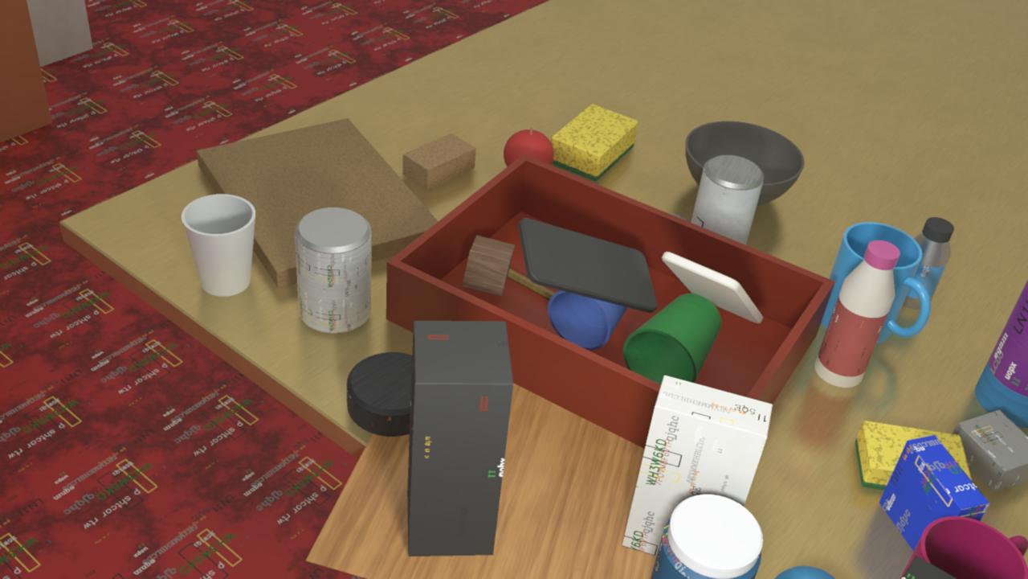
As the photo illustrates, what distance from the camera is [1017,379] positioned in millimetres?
1060

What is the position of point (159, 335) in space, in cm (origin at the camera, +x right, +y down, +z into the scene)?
(-71.9, 9.4, 220.7)

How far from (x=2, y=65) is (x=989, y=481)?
2.402 m

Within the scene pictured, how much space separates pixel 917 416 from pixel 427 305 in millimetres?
501

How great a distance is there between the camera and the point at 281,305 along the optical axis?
113.4 cm

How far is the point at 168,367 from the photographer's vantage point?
213.9cm

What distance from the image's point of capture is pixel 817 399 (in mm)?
1094

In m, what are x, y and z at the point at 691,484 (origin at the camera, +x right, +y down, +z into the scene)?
(0.141, 0.154, 0.861)

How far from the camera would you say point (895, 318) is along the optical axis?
45.61 inches

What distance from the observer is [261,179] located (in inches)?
49.94

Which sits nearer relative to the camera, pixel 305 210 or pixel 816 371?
pixel 816 371

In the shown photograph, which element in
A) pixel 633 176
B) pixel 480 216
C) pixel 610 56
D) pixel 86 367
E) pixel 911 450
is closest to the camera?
pixel 911 450

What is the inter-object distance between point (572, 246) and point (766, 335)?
0.791ft

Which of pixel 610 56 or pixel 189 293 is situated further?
pixel 610 56

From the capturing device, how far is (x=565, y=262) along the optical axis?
106.6 cm

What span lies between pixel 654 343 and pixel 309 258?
354 mm

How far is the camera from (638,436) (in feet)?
3.332

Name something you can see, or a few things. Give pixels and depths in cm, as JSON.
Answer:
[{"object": "bowl", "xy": [750, 146], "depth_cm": 140.4}, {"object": "cube", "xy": [488, 265], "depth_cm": 114.2}]
